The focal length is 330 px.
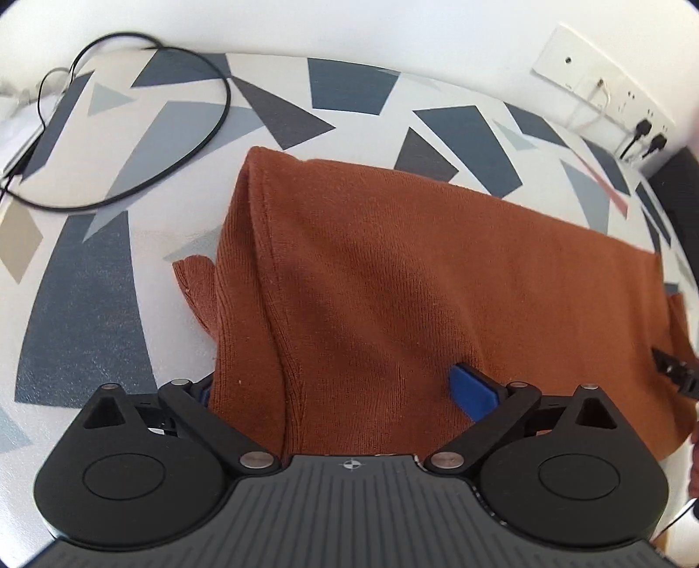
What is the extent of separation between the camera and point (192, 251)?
17.2cm

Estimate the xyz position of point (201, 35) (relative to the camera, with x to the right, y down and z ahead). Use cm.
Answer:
(-16.4, -27.7, 24.9)

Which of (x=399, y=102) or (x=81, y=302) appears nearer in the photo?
(x=81, y=302)

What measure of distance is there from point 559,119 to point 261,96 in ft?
1.425

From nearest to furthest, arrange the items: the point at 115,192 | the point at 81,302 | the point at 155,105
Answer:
the point at 81,302
the point at 115,192
the point at 155,105

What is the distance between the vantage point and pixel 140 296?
0.504 ft

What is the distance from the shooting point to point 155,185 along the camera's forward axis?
0.185 metres

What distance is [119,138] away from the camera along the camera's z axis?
0.196 m

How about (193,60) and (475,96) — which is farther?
(475,96)

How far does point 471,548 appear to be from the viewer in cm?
3.7

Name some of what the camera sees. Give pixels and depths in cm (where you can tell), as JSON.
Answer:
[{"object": "black cable", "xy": [195, 149]}, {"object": "patterned tabletop", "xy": [87, 280], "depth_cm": 14.8}, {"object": "rust-orange knitted garment", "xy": [392, 280]}]

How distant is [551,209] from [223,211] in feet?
0.940

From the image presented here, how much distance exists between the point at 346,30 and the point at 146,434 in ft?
1.258

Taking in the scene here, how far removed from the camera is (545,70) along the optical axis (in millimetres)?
306

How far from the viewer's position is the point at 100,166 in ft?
0.597

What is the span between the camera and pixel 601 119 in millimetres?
362

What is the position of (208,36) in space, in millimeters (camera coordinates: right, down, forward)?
(-156, -276, 252)

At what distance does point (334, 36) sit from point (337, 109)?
122 millimetres
